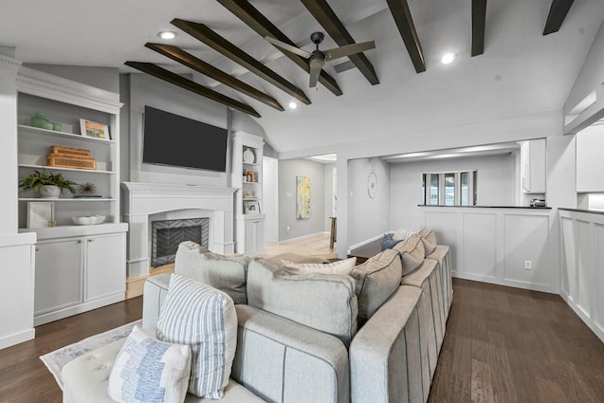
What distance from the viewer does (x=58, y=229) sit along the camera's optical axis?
2612 millimetres

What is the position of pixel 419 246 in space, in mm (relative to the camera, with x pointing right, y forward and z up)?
(1008, 2289, -382)

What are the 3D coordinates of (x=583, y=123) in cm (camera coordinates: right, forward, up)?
(300, 285, 83)

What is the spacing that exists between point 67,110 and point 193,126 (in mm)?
1552

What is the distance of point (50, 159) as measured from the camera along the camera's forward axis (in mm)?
2715

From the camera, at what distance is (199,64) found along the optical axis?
3293mm

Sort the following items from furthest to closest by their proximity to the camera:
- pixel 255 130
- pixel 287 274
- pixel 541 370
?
pixel 255 130 > pixel 541 370 > pixel 287 274

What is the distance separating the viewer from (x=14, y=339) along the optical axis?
219cm

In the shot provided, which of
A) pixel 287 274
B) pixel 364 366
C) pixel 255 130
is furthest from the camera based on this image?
pixel 255 130

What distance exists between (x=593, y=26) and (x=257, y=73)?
11.3 ft

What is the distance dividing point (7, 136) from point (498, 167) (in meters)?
8.39

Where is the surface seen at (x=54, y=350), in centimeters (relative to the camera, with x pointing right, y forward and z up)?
(-198, 213, -119)

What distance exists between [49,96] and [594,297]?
550cm

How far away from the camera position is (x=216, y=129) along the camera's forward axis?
4.57 meters

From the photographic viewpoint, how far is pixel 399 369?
41.2 inches

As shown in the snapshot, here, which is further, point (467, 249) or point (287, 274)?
point (467, 249)

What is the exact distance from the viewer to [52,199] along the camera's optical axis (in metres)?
2.62

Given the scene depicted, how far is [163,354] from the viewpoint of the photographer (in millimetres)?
996

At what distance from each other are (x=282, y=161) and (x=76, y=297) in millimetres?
4903

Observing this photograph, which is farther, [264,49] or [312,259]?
[312,259]

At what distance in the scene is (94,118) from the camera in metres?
3.18

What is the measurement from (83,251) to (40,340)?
33.3 inches

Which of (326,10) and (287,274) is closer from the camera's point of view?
(287,274)
